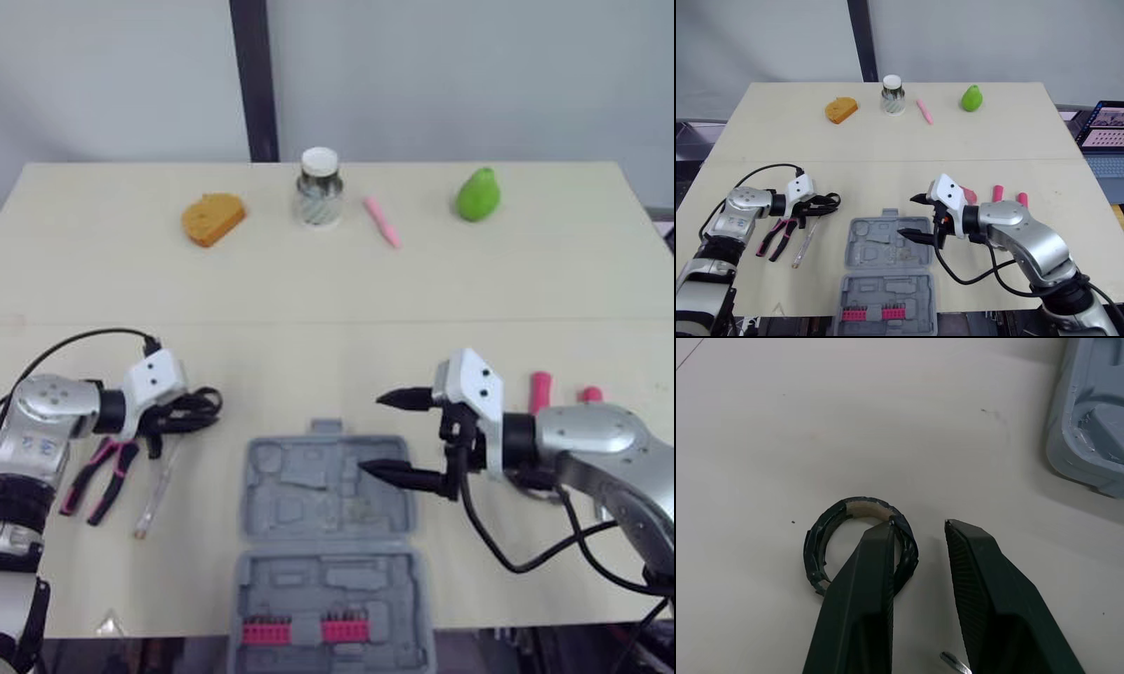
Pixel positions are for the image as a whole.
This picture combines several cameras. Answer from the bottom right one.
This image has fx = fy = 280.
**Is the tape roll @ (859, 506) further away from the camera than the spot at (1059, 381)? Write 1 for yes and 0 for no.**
0

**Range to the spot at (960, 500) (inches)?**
4.5 in

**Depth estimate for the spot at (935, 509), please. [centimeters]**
11.2 cm

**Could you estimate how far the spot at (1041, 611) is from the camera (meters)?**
0.059 m

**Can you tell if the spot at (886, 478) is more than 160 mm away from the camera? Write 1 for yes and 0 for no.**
0

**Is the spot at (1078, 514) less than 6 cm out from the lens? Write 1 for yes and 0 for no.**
0

